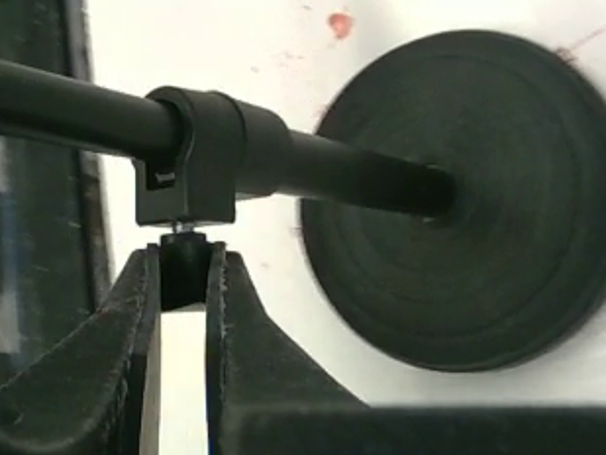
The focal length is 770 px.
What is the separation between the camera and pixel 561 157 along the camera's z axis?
0.244m

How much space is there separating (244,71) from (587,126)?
0.157 metres

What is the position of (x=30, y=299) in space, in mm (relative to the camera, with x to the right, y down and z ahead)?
(-155, 41, 429)

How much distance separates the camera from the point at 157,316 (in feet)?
0.355

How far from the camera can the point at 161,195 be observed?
0.149 m

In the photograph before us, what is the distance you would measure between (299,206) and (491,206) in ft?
0.274

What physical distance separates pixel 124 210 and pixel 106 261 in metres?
0.029

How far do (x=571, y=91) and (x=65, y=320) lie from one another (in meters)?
0.282

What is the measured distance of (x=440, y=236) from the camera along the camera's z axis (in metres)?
0.265

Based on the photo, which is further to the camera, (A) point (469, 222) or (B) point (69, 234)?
(B) point (69, 234)

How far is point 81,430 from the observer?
0.225ft

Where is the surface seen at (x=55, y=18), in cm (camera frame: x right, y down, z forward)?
(-14.8, -12.5, 44.1)

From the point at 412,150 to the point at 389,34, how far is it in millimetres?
55

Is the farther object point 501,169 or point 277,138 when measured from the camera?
point 501,169

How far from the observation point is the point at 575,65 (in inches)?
10.09

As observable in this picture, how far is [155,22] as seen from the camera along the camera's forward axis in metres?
0.384

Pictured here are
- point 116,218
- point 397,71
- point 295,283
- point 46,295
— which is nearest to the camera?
point 397,71

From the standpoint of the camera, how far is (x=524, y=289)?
248mm

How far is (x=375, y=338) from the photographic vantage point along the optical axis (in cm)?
28.1

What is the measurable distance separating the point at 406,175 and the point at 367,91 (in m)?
0.064

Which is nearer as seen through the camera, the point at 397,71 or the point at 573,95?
the point at 573,95

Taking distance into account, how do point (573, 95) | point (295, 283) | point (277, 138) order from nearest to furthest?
point (277, 138) → point (573, 95) → point (295, 283)

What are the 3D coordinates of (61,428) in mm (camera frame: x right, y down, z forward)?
(-22, 18, 70)
